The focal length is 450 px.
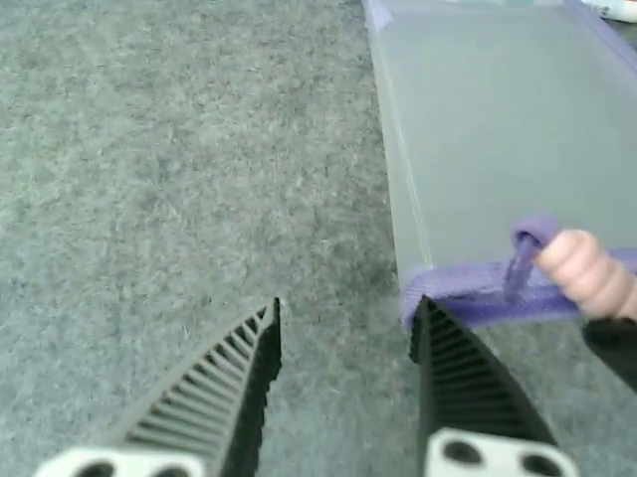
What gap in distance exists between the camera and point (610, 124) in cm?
22.5

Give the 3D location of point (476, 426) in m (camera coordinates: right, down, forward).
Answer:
(0.028, 0.032, 0.076)

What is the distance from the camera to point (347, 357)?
20.2 centimetres

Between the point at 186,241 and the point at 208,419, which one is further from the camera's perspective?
the point at 186,241

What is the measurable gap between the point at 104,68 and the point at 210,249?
10.4 cm

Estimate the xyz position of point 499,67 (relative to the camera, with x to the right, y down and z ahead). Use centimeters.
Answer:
(9.6, -8.6, 23.3)

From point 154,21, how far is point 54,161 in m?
0.083

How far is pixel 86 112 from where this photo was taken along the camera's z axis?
8.58 inches

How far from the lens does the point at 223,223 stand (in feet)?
0.684

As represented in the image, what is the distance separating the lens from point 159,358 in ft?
0.651

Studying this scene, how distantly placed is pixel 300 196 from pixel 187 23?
0.101 metres

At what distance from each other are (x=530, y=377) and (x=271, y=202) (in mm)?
142

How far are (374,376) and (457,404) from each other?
124mm

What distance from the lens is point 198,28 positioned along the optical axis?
0.225m

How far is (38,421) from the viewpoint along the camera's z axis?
0.184 m

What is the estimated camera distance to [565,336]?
20.7 cm

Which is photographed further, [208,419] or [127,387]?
[127,387]

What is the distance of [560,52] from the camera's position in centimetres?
23.6

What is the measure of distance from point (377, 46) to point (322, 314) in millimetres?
136

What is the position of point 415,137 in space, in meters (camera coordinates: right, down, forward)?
(0.052, -0.048, 0.223)

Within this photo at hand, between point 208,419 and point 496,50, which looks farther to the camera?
point 496,50
